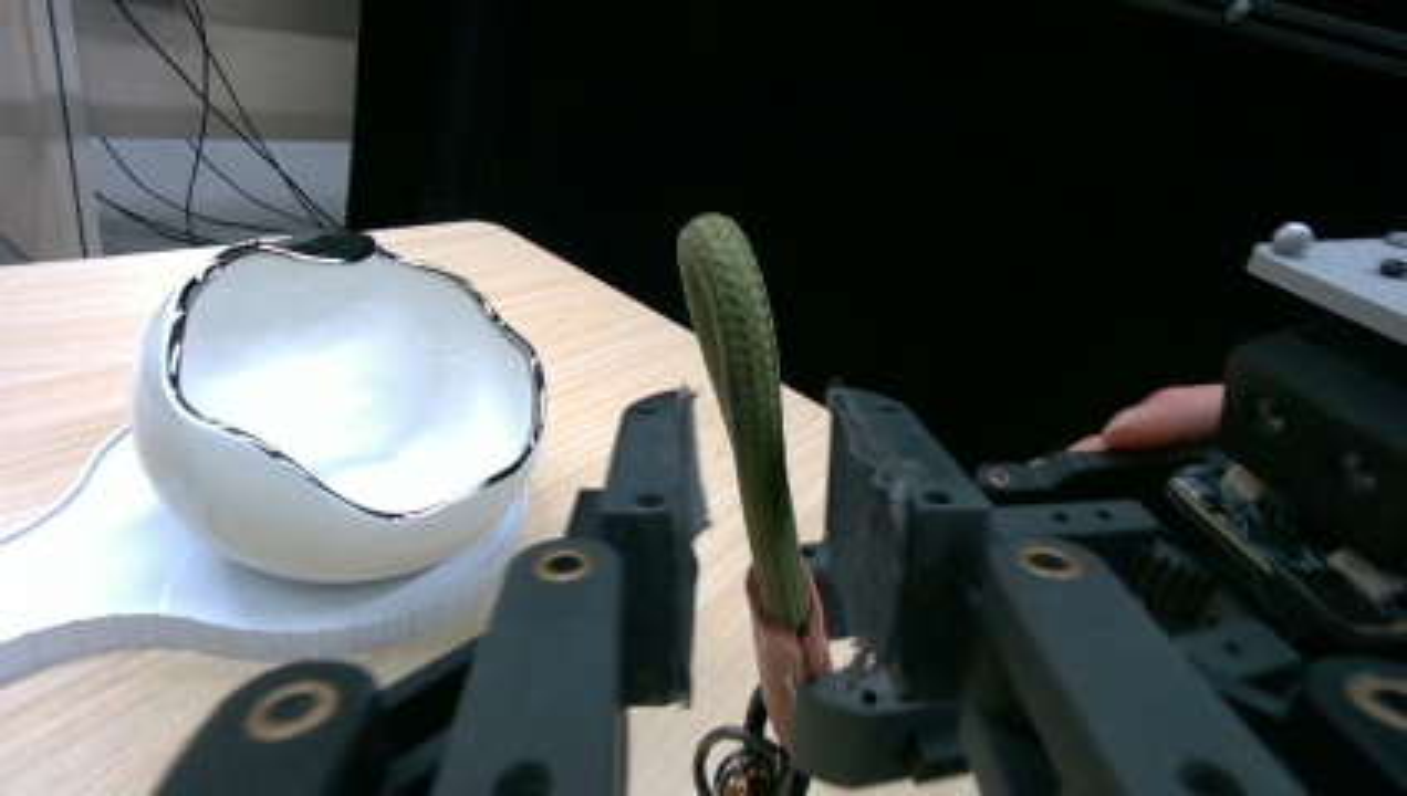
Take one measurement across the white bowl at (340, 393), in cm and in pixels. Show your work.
True size ≈ 12.7 cm
Edges: (266, 568), (402, 259)
Size in pixels = √((402 − 266)² + (568 − 259)²) = 338 px
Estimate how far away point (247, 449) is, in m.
0.20
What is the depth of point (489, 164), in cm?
138.4
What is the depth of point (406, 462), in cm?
31.2
